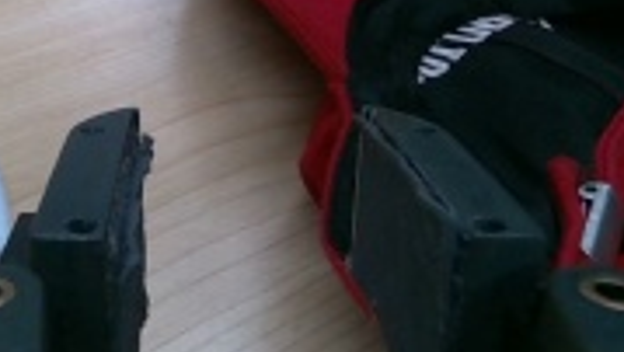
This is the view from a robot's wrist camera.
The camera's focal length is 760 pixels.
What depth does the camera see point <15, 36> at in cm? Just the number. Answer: 23.5
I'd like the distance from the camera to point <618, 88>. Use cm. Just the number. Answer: 23.0
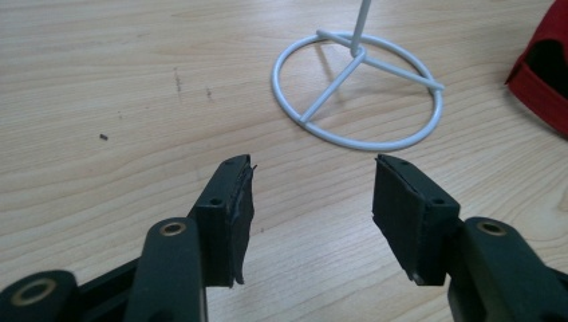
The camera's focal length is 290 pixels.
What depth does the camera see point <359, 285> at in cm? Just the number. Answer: 14.9
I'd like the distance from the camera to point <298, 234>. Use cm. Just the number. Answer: 16.2
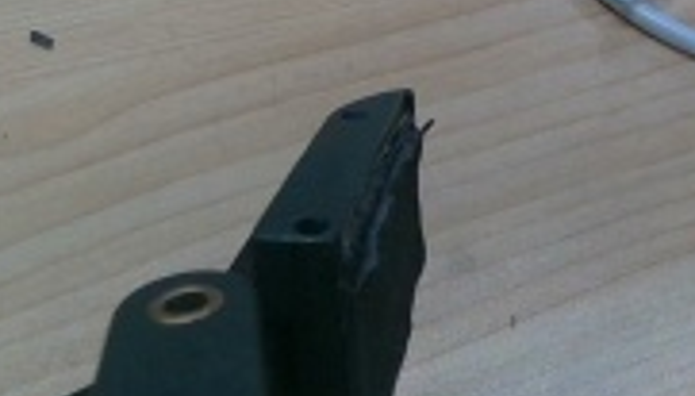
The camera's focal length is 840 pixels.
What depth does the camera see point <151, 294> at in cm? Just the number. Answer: 7.5
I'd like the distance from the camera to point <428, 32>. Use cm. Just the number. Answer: 19.3
